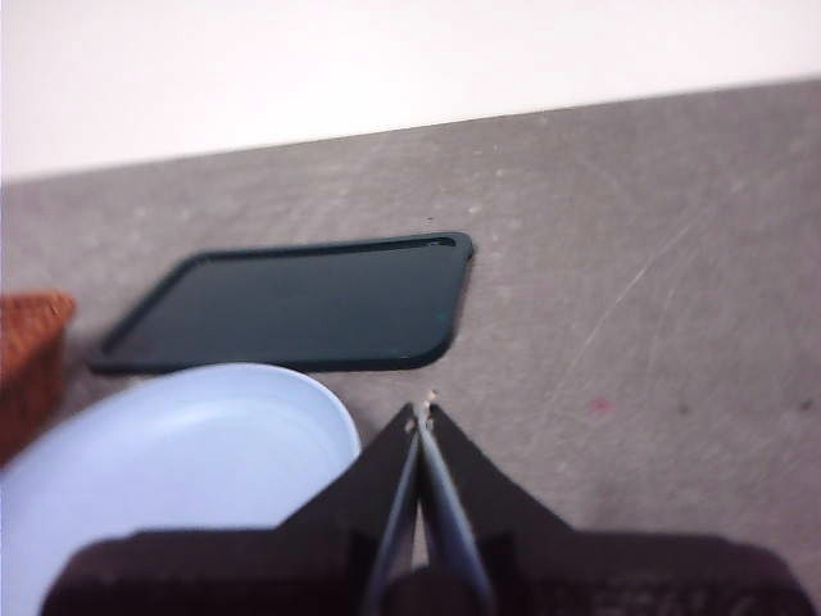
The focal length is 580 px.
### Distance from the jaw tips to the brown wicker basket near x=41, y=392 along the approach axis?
21.3 cm more.

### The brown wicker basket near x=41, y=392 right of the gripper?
No.

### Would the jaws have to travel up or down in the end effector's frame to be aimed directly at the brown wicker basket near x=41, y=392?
Move the gripper down.

